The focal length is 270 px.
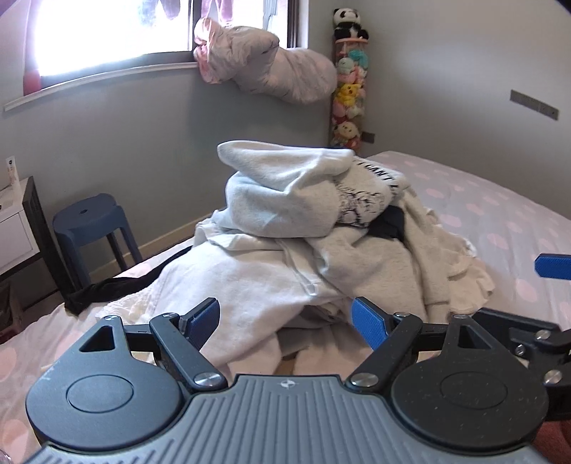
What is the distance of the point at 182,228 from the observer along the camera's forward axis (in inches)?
54.13

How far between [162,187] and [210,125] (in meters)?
0.413

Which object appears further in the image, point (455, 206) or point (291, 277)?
point (455, 206)

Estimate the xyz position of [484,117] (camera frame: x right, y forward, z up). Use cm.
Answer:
(143.2, 136.8, 88.4)

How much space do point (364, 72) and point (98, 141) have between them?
1.918 meters

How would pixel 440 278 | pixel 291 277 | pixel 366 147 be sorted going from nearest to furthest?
pixel 291 277
pixel 440 278
pixel 366 147

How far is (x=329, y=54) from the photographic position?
176.6cm

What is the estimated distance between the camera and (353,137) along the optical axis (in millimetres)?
2027

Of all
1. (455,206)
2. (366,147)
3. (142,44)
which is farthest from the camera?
(366,147)

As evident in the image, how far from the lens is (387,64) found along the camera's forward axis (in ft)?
5.478

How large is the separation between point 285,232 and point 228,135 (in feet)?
4.228

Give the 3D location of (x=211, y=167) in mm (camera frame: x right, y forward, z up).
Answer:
(-411, 1381, 391)

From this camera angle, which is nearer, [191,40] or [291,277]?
[291,277]

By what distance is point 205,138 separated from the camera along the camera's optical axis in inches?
50.22

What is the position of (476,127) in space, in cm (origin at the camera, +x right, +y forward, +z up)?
(138.5, 143.9, 81.7)

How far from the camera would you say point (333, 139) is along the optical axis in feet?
6.927

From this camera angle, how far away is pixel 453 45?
1.254 meters

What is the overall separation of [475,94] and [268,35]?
1.492 meters

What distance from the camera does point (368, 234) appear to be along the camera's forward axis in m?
0.319

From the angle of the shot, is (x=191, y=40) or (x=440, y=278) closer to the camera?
(x=440, y=278)

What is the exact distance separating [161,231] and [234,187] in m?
1.123

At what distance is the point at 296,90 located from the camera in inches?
59.27

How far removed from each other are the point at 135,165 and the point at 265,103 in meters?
0.875
